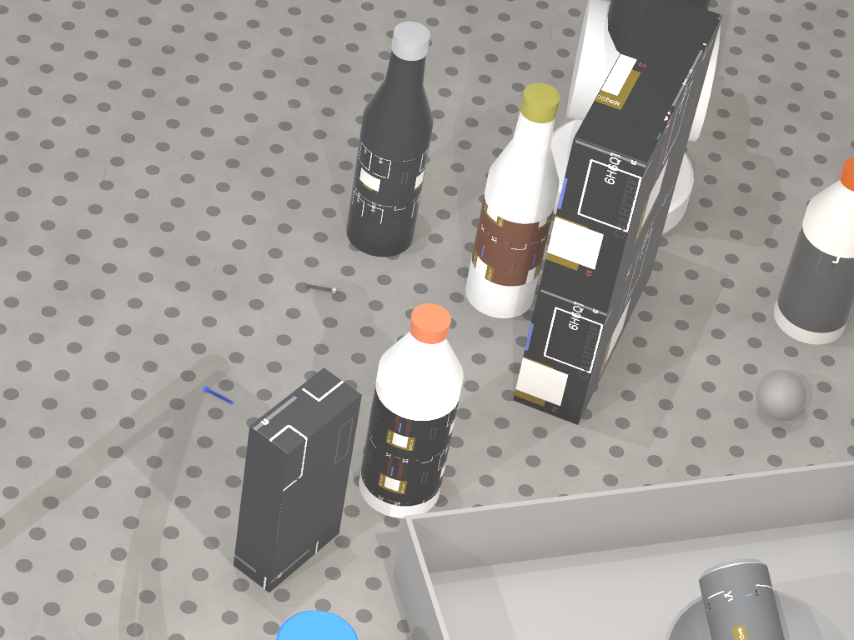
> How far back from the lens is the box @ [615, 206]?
Approximately 190 centimeters.
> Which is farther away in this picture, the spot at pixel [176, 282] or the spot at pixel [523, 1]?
The spot at pixel [523, 1].
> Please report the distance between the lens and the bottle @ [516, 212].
Approximately 206 centimeters.
